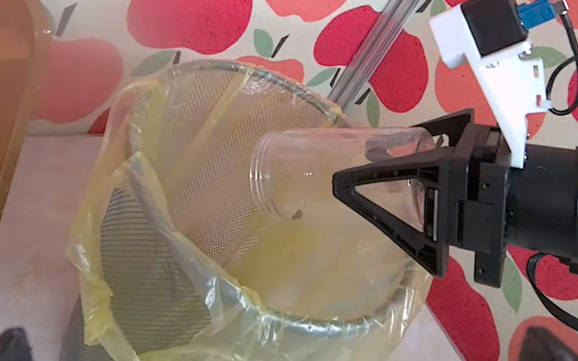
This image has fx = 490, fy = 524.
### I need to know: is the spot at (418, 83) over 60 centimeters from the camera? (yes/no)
Yes.

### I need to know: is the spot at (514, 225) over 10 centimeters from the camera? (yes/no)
Yes.

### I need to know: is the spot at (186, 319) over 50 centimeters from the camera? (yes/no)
No.

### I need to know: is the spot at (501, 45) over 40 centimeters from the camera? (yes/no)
No.

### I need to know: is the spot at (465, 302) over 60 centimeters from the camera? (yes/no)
Yes.

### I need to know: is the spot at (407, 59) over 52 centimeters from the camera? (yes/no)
Yes.

